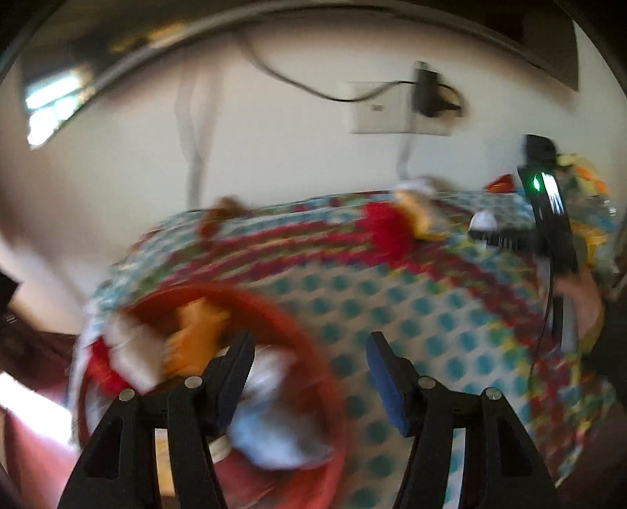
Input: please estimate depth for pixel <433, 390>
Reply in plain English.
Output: Estimated at 6.6 centimetres.
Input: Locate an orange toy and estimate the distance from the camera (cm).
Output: <192, 333>, 20.6 centimetres
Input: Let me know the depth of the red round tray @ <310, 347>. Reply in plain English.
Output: I'd estimate 19.8 centimetres.
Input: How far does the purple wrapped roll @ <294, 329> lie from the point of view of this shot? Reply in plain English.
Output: I can't find the purple wrapped roll in this picture.
